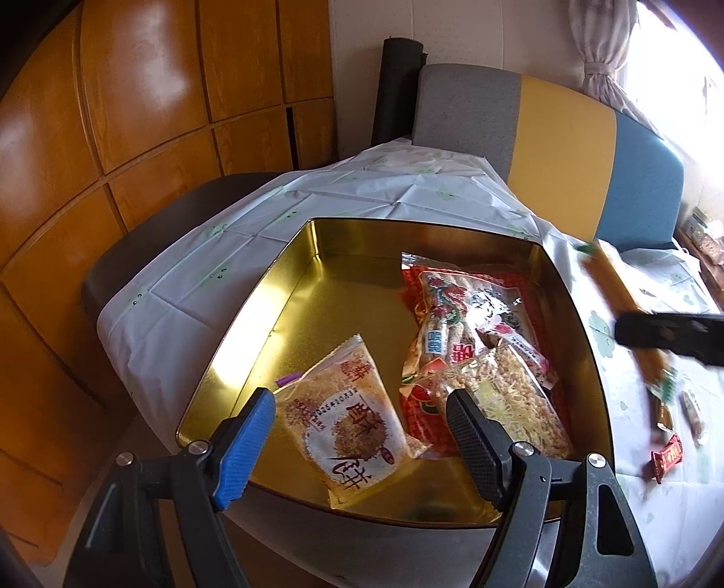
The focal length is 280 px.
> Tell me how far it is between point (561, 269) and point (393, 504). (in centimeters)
33.8 cm
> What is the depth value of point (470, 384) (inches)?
6.6 in
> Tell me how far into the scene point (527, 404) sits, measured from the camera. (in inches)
6.2 in
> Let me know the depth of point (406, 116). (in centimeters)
88.3 cm
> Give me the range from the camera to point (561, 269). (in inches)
11.6 in
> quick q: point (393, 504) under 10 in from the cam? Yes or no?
yes
